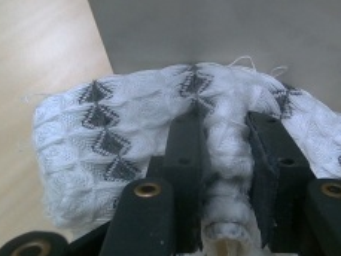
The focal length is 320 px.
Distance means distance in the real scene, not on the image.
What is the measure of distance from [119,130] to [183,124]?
0.021 m

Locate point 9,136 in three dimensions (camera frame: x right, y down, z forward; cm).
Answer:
(-11.3, 0.6, 23.7)

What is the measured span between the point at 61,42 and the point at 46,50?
14 mm

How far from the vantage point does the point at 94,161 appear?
10.1 centimetres

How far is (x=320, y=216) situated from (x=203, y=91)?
2.12 inches

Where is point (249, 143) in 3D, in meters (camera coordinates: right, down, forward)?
(0.024, 0.005, 0.095)

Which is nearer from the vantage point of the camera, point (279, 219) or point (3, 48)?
point (279, 219)

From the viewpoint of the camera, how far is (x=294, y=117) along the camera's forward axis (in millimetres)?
108

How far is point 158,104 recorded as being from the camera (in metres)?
0.103

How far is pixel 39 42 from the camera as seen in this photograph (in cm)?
29.5

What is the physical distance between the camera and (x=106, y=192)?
100mm

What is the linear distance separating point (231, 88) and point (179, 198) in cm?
4.4

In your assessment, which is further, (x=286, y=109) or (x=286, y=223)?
(x=286, y=109)

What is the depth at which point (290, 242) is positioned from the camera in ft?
0.252

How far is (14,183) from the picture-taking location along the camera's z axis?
213 mm

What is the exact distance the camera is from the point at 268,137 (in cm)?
8.5

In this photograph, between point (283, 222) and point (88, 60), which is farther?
point (88, 60)

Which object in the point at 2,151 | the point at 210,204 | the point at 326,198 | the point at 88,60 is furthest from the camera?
the point at 88,60

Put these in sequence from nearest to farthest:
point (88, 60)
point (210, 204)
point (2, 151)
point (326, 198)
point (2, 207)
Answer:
point (326, 198)
point (210, 204)
point (2, 207)
point (2, 151)
point (88, 60)

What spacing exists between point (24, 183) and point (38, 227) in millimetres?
32

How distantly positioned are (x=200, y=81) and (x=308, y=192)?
0.171 feet

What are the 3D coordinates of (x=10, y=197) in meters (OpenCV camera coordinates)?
(-0.098, 0.043, 0.208)

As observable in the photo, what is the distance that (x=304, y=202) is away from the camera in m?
0.069
